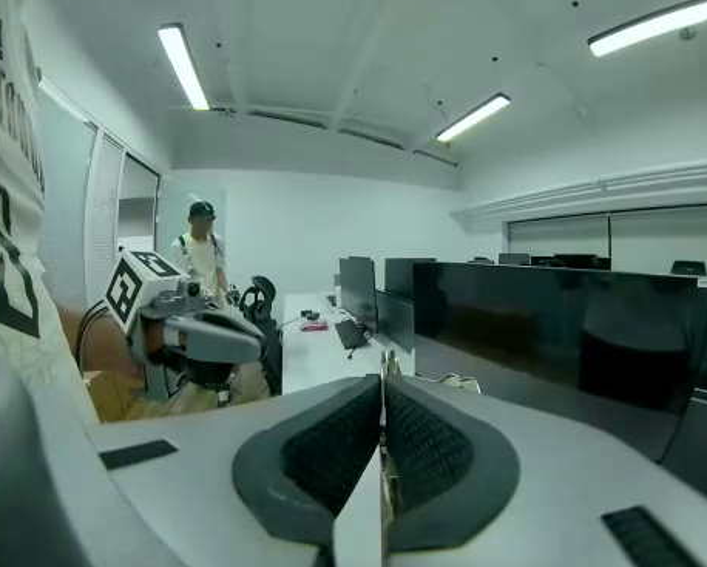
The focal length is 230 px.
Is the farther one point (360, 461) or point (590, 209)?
point (590, 209)

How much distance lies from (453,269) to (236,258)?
3168 mm

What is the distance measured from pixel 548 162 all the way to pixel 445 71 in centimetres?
194.6

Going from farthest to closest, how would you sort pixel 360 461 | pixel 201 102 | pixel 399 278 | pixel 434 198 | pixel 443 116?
pixel 434 198 > pixel 443 116 > pixel 201 102 > pixel 399 278 > pixel 360 461

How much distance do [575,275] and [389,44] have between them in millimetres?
2966

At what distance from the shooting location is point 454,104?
2.600 metres

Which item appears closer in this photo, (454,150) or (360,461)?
(360,461)

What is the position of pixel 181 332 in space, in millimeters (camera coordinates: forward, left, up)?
(213, 175, -53)

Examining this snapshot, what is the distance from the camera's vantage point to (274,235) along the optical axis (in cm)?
320.5

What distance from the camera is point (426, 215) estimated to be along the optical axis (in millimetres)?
3936

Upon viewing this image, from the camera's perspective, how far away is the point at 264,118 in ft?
10.167

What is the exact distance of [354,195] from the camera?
353.6 centimetres

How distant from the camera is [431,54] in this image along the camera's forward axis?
1.802 meters

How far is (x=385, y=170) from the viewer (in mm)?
3693

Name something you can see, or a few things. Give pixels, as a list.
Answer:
- person (201, 251)

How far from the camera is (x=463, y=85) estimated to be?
2.185 metres

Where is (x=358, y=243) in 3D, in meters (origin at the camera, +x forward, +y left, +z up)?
(3.569, -0.079, 0.621)

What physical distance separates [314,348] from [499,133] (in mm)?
4350
